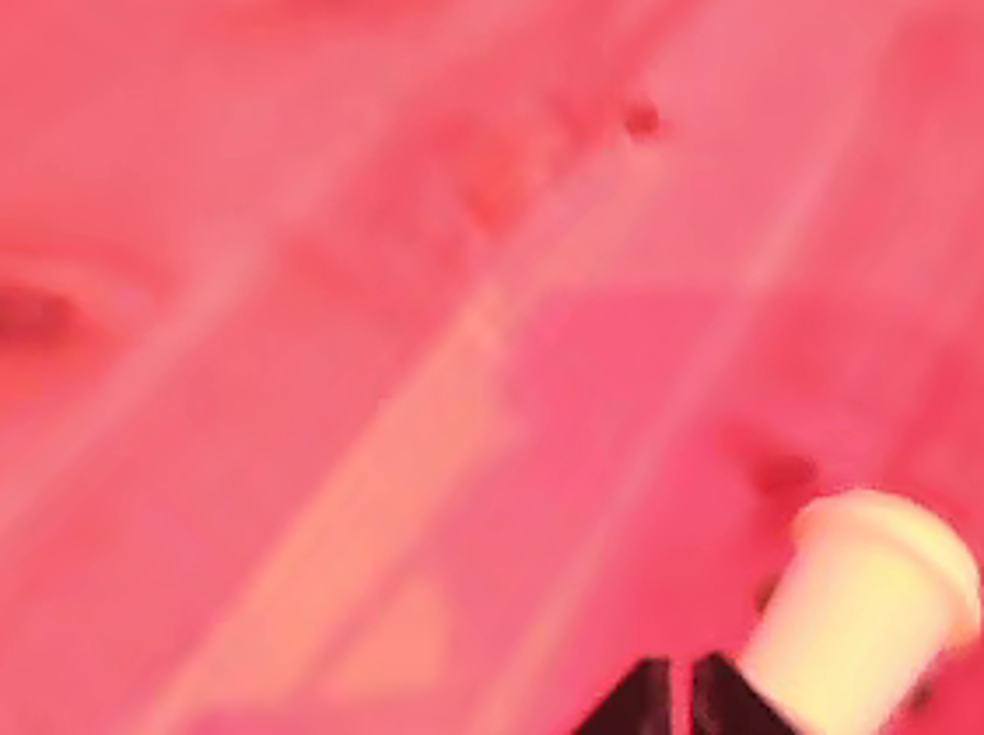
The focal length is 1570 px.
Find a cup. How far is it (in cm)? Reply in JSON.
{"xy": [877, 596], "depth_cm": 27.0}
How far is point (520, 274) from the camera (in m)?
0.34
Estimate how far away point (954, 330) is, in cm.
35.4
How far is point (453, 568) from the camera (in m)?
0.29
